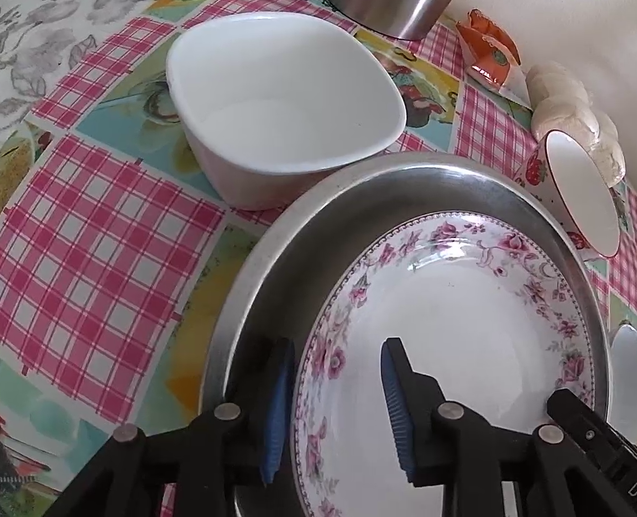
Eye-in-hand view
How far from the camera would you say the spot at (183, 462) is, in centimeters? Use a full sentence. Looking through the camera, the spot at (183, 462) is about 6 cm away.
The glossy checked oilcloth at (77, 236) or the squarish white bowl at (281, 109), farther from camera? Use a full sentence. In this photo, of the glossy checked oilcloth at (77, 236) and the squarish white bowl at (281, 109), the more distant one is the squarish white bowl.
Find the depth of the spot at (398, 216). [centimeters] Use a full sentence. The estimated depth of the spot at (398, 216) from the camera is 14 cm.
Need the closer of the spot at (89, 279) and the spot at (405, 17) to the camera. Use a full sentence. Comparing the spot at (89, 279) and the spot at (405, 17), the smaller distance from the camera belongs to the spot at (89, 279).
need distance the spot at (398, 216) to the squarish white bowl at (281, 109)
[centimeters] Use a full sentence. The real-world distance between the spot at (398, 216) and the squarish white bowl at (281, 109) is approximately 12 cm.
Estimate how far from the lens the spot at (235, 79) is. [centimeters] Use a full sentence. The depth of the spot at (235, 79) is 18 cm.
